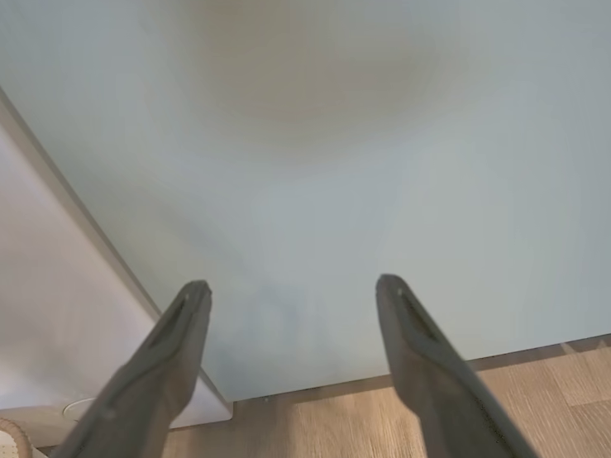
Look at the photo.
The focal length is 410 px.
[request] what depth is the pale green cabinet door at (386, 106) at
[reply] 20.1 cm
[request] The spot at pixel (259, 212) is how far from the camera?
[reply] 23.9 cm
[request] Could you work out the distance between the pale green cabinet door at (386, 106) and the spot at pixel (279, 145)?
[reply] 5.7 cm
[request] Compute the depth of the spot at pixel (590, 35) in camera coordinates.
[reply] 18.9 cm
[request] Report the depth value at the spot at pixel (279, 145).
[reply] 20.8 cm
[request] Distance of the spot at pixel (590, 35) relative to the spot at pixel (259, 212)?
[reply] 18.8 cm
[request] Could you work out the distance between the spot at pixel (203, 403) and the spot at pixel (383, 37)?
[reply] 39.6 cm
